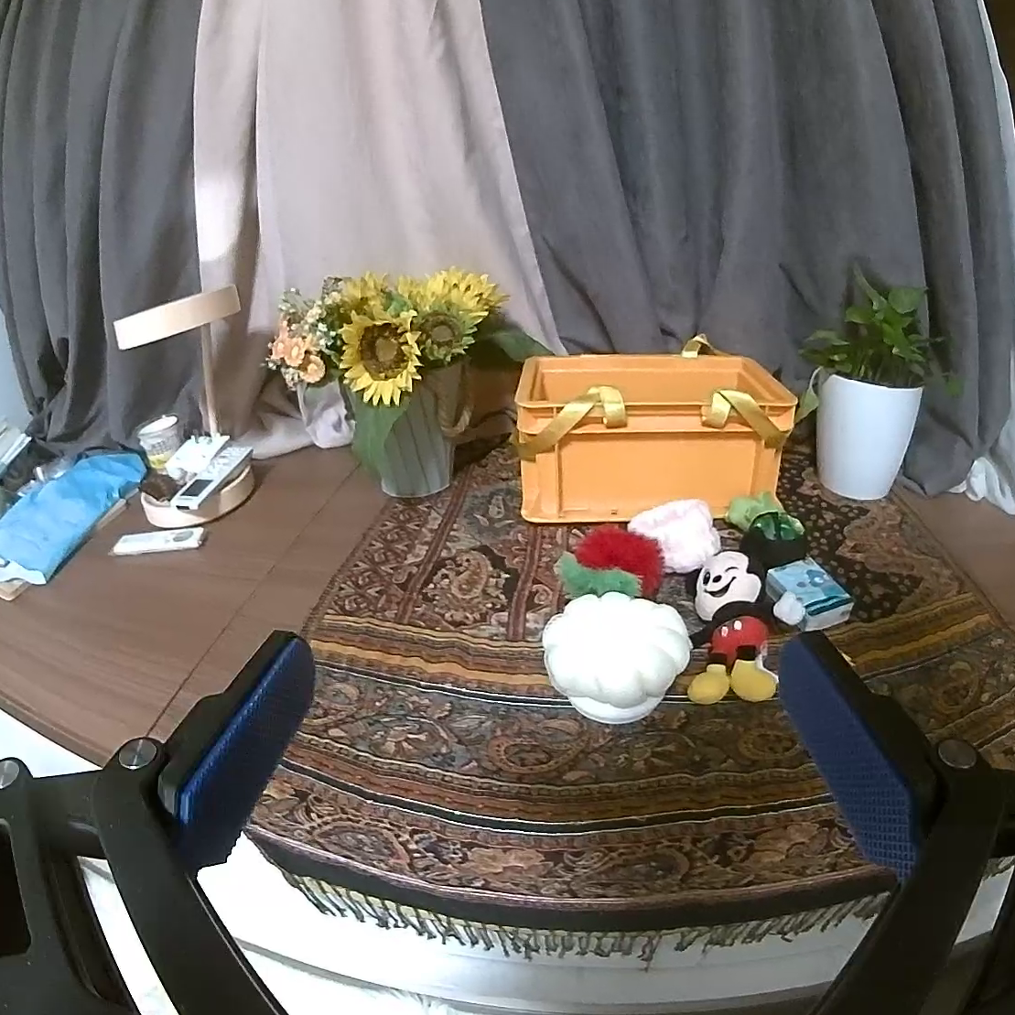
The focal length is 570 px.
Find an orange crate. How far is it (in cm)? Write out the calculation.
Pixel: (650, 439)
Endpoints: (512, 440), (788, 436)
Size in the image = √((788 − 512)² + (440 − 436)²) = 276 px
Real size ≈ 29.0 cm
Depth = focal length × real size ÷ size in the image = 570 × 29.0 ÷ 276 = 59.9 cm
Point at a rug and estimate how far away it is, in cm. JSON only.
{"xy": [462, 732], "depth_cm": 36.8}
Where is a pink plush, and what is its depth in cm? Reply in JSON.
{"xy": [677, 531], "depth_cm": 49.7}
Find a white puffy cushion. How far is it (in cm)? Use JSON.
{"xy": [615, 659], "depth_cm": 35.4}
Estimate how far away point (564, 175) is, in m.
0.65
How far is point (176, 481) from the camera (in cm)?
65.2
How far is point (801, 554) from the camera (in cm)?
49.3
